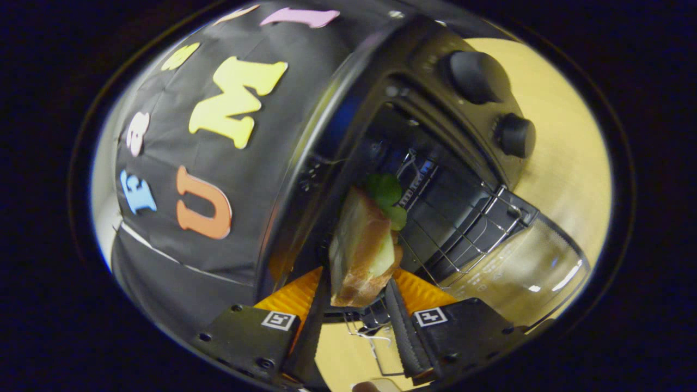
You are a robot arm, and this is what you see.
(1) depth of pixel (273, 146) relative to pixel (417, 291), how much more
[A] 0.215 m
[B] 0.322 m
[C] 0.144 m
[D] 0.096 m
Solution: [D]
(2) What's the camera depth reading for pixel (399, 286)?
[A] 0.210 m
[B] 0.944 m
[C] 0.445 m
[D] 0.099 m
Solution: [D]
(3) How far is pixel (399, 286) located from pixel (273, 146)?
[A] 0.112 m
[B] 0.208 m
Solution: [B]
